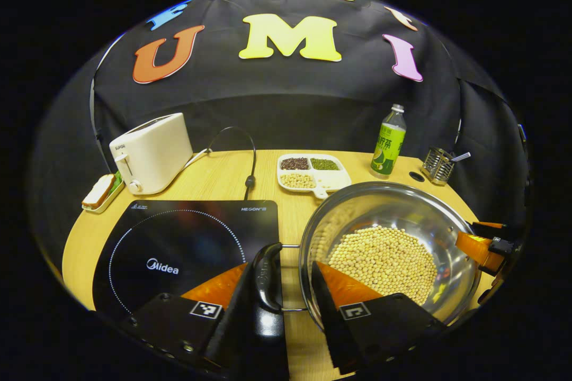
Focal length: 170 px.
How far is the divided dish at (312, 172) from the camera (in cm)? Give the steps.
Real size ~ 15.4 cm
Opposite edges: (277, 175), (350, 177)
Apparent size = sqrt((350 - 277)**2 + (177 - 175)**2) = 73 px
Depth = focal length * real size / apparent size = 170 * 15.4 / 73 = 35.9 cm
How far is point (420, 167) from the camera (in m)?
0.448
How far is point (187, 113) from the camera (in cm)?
45.1
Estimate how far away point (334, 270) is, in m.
0.121
